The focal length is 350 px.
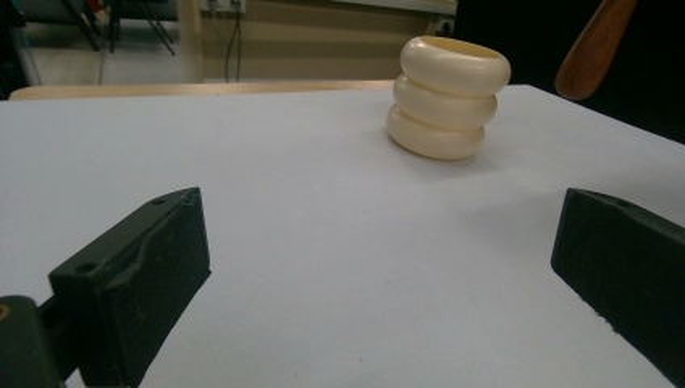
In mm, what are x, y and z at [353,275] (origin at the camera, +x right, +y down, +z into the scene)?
(6, 48, 209)

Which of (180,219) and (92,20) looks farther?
(92,20)

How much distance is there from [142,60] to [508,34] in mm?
2536

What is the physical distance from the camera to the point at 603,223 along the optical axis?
8.0 centimetres

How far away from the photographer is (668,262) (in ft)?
0.223

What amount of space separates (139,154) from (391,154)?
22.3 cm

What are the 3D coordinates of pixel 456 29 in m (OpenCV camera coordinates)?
(0.500, -0.723, 1.534)

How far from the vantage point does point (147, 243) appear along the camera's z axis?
66 mm

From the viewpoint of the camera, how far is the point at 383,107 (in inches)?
18.07

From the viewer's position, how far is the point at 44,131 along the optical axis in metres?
0.289

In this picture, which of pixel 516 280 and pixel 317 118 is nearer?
pixel 516 280

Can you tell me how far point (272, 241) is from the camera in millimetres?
222

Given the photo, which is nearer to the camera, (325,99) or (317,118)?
(317,118)

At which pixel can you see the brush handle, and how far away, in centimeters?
[593, 49], 25.0 centimeters

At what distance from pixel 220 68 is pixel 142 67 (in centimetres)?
138.6

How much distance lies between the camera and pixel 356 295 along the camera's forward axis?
19.7 cm

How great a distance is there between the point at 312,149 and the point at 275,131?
0.048m

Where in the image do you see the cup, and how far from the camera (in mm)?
(449,97), 315 mm

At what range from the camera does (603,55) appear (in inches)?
9.80
